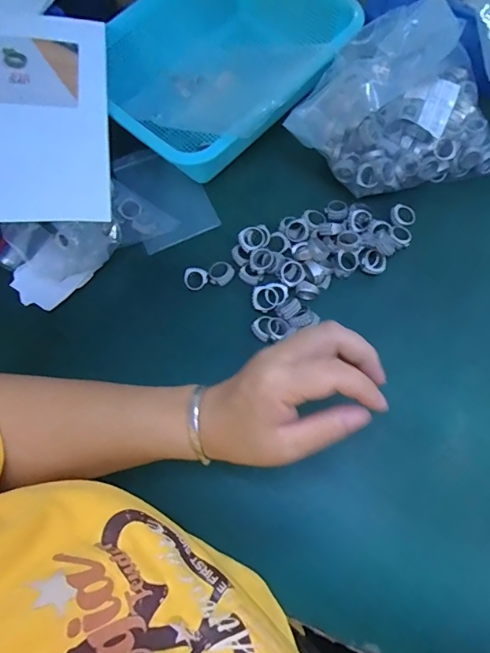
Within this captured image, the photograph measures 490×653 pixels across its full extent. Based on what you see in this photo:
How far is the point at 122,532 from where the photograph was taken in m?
0.245

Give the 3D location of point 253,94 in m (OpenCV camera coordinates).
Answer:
(0.009, -0.231, 0.450)

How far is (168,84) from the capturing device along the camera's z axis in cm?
48.1

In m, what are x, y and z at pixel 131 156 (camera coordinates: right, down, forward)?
(-0.121, -0.183, 0.494)

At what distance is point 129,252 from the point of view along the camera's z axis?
46.1cm

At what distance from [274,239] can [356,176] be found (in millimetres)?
102

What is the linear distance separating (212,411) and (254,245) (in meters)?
0.211

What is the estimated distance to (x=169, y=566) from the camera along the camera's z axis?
0.251m

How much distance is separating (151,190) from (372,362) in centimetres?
32.0

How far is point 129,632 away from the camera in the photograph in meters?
0.212

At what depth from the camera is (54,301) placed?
445 mm

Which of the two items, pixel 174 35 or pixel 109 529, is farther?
pixel 174 35

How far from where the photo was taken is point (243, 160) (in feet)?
1.577

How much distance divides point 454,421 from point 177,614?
0.279 meters

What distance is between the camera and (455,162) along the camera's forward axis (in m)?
0.441

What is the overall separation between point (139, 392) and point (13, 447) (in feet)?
0.277

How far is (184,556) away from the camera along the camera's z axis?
0.265m

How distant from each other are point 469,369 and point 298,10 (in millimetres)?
401

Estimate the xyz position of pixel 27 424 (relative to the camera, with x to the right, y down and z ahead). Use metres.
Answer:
(-0.145, 0.066, 0.309)

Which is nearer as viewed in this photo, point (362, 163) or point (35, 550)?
point (35, 550)

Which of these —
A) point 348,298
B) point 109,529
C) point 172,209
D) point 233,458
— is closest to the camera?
point 109,529

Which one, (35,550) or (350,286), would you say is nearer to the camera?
(35,550)

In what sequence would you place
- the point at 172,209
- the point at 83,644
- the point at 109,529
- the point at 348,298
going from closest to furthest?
the point at 83,644, the point at 109,529, the point at 348,298, the point at 172,209
